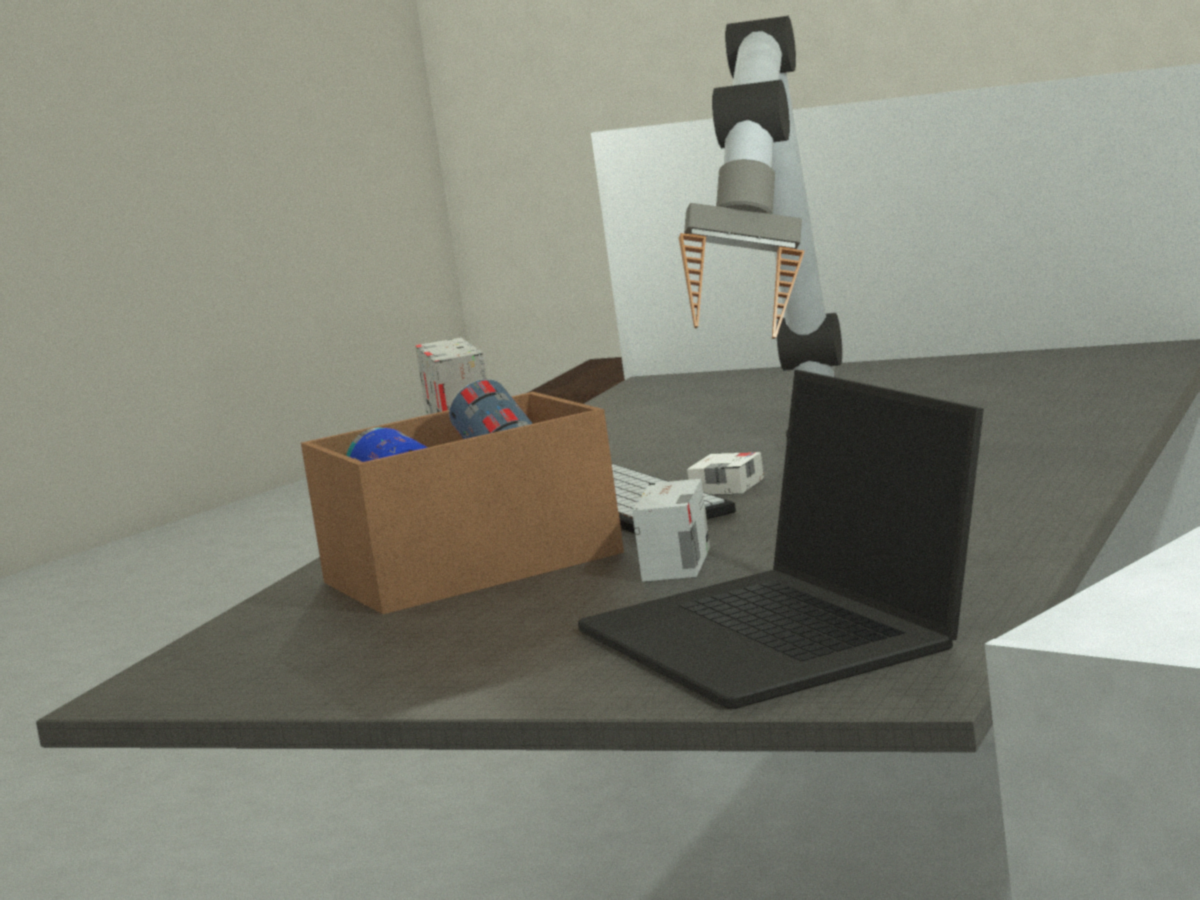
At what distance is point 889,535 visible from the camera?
2.175 meters

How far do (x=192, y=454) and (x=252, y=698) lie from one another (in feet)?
13.610

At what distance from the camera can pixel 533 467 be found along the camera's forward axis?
253.1 cm

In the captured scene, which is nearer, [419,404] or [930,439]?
[930,439]

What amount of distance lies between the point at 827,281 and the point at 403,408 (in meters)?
3.430

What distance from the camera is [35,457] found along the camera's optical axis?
591.9cm

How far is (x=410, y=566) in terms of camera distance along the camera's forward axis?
8.139ft

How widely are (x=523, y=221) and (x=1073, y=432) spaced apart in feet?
13.209

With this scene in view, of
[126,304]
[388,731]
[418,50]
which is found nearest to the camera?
[388,731]

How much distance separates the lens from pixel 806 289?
289.1cm

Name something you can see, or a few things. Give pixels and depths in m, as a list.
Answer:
- laptop (832, 555): 2.273 m

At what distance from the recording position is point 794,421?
2360 millimetres

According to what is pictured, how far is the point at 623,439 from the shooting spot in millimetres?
3238

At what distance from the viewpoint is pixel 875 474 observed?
7.232 ft

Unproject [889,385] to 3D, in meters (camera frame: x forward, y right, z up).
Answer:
(3.360, 0.433, 0.097)

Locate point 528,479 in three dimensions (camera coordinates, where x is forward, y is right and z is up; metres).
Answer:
(2.530, -0.081, -0.033)

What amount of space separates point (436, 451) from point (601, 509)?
217 millimetres

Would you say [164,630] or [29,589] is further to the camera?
[29,589]
